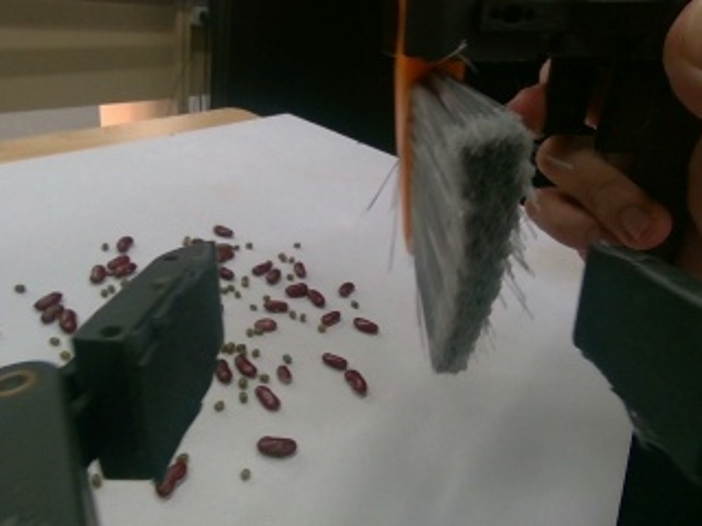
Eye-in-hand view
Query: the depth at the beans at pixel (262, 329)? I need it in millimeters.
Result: Close to 278 millimeters.
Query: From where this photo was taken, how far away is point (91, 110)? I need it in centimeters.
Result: Looks like 152.5 centimeters.
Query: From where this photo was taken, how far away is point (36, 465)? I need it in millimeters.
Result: The depth is 49 millimeters.
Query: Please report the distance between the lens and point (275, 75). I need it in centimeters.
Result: Around 133.5 centimeters.
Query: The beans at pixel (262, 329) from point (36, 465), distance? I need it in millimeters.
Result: I'd say 231 millimeters.
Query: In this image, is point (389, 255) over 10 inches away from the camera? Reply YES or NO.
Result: YES
